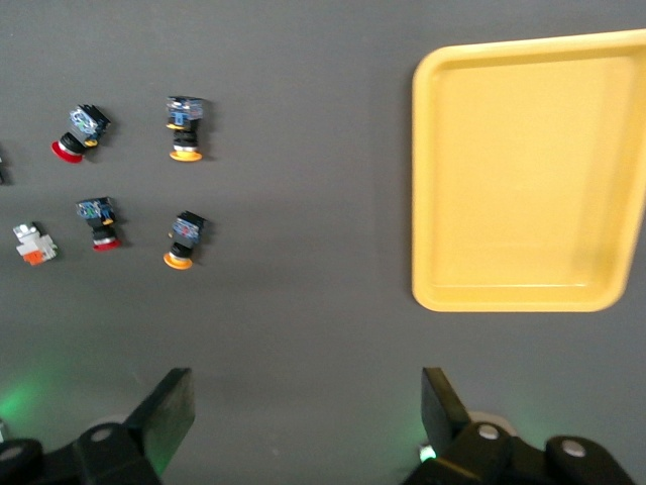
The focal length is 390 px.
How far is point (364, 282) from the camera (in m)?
0.569
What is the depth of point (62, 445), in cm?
81.6
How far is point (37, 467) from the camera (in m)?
0.097
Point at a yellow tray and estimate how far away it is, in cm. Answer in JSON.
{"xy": [525, 171], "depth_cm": 47.7}
